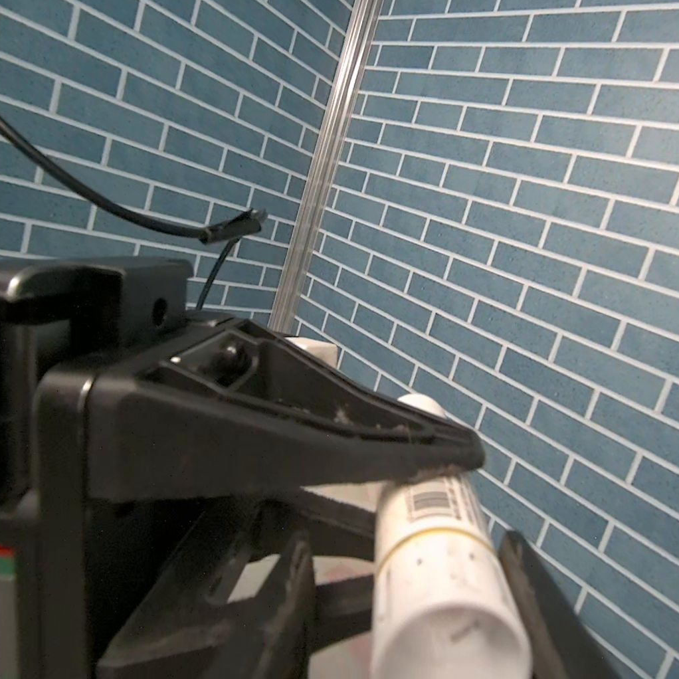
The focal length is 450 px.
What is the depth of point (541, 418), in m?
0.569
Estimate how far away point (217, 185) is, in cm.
71.2
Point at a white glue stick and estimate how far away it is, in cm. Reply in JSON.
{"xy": [449, 630], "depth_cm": 7.0}
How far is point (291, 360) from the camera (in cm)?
13.0
